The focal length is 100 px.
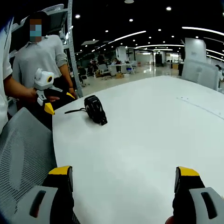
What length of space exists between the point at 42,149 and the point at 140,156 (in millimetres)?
289

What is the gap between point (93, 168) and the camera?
0.185 meters

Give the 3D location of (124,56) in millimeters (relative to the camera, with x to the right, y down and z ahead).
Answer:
(671, -3377, 5256)

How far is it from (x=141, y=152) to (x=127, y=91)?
16.38 inches

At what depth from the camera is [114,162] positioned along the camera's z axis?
0.191 m

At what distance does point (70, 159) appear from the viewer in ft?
0.702

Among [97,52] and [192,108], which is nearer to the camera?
[192,108]

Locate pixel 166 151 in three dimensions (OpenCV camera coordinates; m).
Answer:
(0.121, 0.090, 0.186)

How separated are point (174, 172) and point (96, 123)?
0.269 m

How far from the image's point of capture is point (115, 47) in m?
5.309

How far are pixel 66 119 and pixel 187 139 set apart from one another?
1.497 ft

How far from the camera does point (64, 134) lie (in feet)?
1.012

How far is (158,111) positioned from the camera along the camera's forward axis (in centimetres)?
33.0

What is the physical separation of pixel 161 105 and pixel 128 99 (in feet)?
0.527

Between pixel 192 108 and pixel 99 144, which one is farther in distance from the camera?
pixel 192 108

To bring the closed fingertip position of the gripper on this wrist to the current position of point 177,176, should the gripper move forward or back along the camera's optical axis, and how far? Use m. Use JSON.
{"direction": "back", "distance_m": 0.049}

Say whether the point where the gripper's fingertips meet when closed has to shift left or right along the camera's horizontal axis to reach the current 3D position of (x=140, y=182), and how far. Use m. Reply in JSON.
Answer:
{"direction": "right", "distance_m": 0.029}

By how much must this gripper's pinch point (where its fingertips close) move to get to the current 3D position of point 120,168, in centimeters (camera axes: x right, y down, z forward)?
(-0.6, 4.5, 5.9)

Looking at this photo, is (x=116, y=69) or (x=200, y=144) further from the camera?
(x=116, y=69)

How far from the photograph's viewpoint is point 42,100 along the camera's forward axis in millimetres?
274

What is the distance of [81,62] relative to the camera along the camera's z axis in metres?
5.342

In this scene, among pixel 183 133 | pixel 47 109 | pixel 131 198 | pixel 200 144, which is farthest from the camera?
pixel 47 109

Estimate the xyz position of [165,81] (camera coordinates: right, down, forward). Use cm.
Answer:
(40.4, -24.4, 65.8)

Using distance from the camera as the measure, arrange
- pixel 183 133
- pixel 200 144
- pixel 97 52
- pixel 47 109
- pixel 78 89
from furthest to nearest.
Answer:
1. pixel 97 52
2. pixel 78 89
3. pixel 47 109
4. pixel 183 133
5. pixel 200 144

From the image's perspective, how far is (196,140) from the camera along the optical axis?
0.599ft

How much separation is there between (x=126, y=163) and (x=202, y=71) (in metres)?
1.159

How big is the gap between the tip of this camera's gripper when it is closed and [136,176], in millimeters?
68
